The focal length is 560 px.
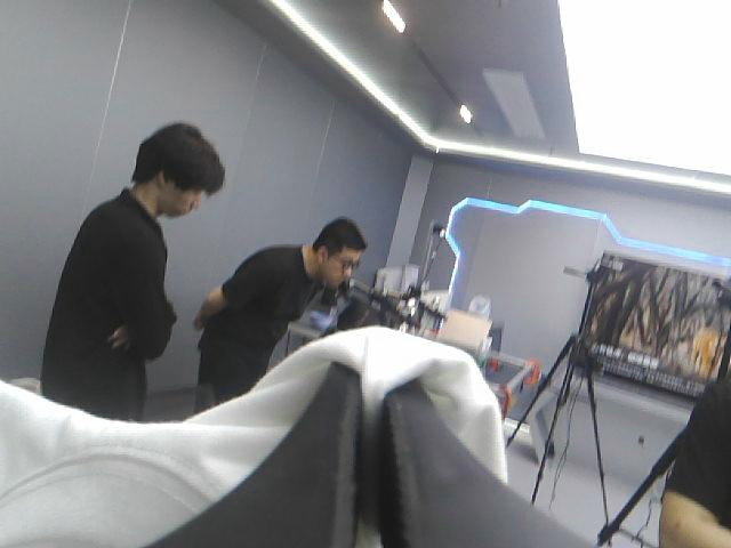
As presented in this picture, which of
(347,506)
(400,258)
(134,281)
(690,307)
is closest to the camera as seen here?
(347,506)

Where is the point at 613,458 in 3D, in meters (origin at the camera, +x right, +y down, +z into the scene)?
(1.261, 1.066, 2.878)

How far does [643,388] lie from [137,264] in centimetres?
257.6

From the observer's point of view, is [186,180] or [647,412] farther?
[647,412]

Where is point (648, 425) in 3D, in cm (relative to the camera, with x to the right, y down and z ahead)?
(141.3, 88.6, 283.6)

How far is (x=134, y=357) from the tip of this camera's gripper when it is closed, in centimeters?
138.5

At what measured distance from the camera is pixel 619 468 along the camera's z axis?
2.859m

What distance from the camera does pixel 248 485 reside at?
0.072 m

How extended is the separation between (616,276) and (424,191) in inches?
51.42

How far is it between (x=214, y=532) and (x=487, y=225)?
3514 millimetres

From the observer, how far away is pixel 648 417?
9.327 ft

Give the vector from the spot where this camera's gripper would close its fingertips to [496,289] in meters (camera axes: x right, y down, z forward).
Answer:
(0.790, 0.219, 3.262)

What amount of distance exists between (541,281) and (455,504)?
11.047ft

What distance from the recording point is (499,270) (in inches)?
133.67

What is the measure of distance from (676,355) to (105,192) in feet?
8.797

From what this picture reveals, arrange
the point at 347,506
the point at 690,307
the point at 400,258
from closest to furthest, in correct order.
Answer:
the point at 347,506 < the point at 690,307 < the point at 400,258

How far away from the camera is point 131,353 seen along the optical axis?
4.465 feet

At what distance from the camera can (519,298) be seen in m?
3.313

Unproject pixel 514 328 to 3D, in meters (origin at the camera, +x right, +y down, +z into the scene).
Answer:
(0.876, 0.470, 3.295)

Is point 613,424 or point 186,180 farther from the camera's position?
point 613,424

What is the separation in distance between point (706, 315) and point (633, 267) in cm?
39.6

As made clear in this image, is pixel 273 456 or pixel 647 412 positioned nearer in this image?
pixel 273 456

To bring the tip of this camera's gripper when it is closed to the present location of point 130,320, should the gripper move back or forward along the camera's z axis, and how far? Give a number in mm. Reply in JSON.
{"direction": "forward", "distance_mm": 1198}

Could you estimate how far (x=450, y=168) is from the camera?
12.094 feet

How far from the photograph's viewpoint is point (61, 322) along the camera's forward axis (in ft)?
4.305

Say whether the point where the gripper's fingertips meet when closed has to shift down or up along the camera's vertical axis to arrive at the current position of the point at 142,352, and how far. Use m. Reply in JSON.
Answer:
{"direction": "down", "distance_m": 0.219}

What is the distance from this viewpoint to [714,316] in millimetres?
2779
